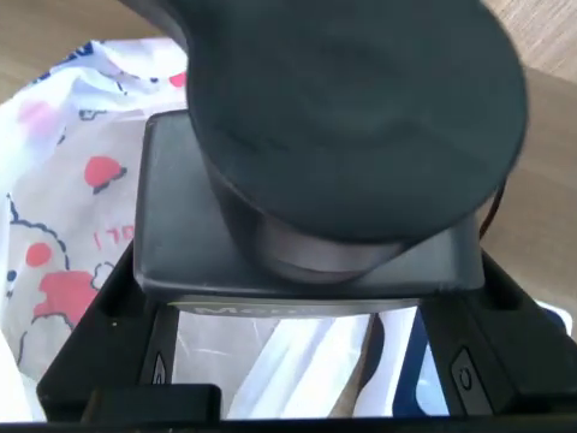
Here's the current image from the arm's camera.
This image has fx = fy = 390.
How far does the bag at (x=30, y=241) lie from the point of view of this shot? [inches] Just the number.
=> 10
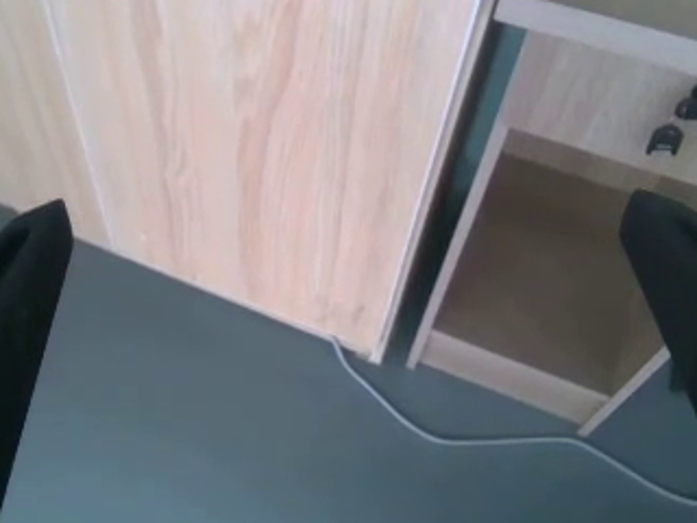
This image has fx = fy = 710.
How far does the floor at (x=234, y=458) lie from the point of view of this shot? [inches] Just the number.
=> 41
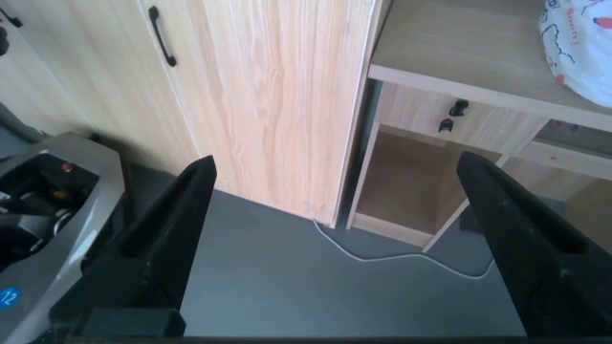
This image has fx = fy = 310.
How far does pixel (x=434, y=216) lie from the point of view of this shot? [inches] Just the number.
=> 40
